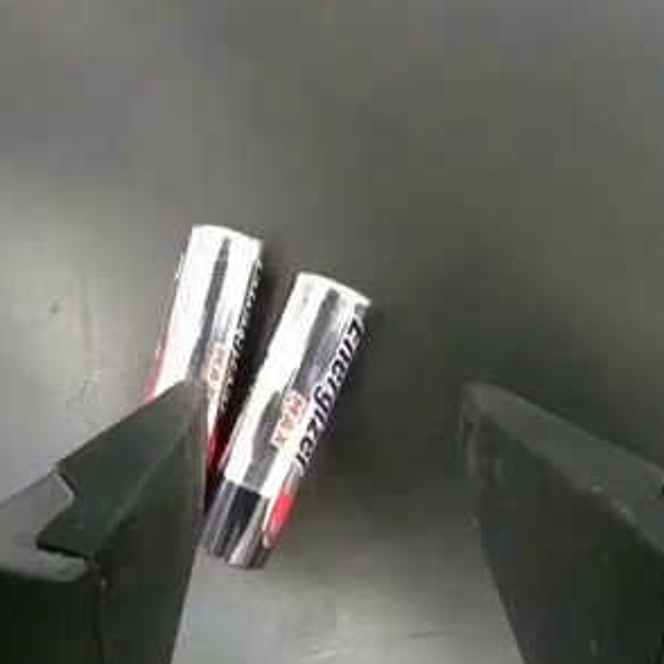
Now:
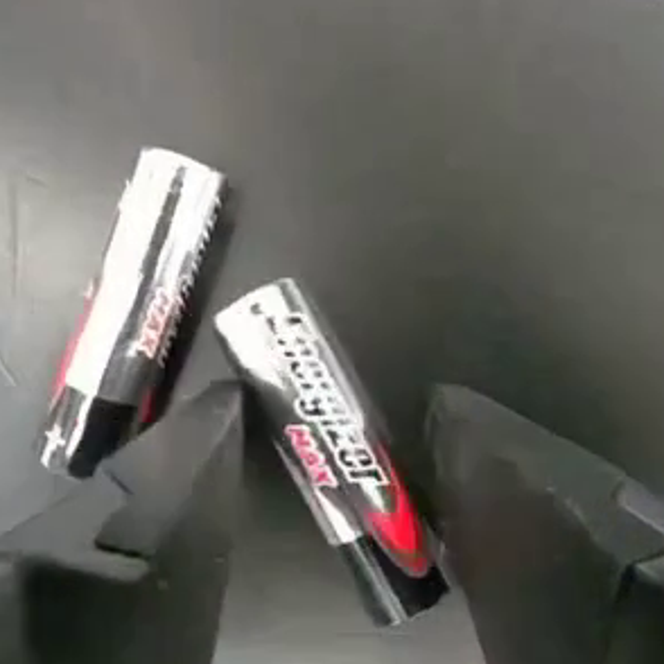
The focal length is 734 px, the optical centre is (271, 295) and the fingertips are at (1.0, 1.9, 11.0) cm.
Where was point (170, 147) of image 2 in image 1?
[218, 224]
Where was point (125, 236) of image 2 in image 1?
[183, 300]
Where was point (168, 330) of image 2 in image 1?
[226, 379]
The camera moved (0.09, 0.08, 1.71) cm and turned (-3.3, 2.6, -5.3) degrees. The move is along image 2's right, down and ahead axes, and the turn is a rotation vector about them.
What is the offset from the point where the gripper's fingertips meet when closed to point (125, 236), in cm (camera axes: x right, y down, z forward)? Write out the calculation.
Same point in image 1: (183, 300)
Lens distortion: small
With the camera's turn undone = (183, 300) rotated by (3.3, -2.6, 5.3) degrees = (151, 248)
Parallax in x = 151 - 125 = 26 px
Pixels from centre = 151 - 271 = -120 px
Depth = (focal length * move right - pixels from centre * move ahead) / parallax = (734 * 0.09 - (-120) * 1.71) / 26 = (66.06 - (-205.2)) / 26 = 271.26 / 26 = 10.4 cm
Right of the camera = (x - centre x) * depth / focal length = (125 - 271) * 10.4 / 734 = -2.1 cm
Down from the camera = (y - centre y) * depth / focal length = (236 - 295) * 10.4 / 734 = -0.8 cm
Offset = (right, down, depth) - fingertips = (-2.1, -0.8, 10.4) - (1.0, 1.9, 11.0) = (-3.1, -2.7, -0.6) cm
Is that point where the fingertips would close? no
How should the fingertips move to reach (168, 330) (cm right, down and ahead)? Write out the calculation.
Same point in image 1: (226, 379)
Lens distortion: small
With the camera's turn undone = (226, 379) rotated by (3.3, -2.6, 5.3) degrees = (187, 331)
Parallax in x = 187 - 168 = 19 px
Pixels from centre = 187 - 271 = -84 px
Depth = (focal length * move right - pixels from centre * move ahead) / parallax = (734 * 0.09 - (-84) * 1.71) / 19 = (66.06 - (-143.64)) / 19 = 209.7 / 19 = 11.0 cm
Right of the camera = (x - centre x) * depth / focal length = (168 - 271) * 11.0 / 734 = -1.5 cm
Down from the camera = (y - centre y) * depth / focal length = (330 - 295) * 11.0 / 734 = 0.5 cm
Offset = (right, down, depth) - fingertips = (-1.5, 0.5, 11.0) - (1.0, 1.9, 11.0) = (-2.5, -1.4, 0.0) cm
Is that point where the fingertips would close? maybe
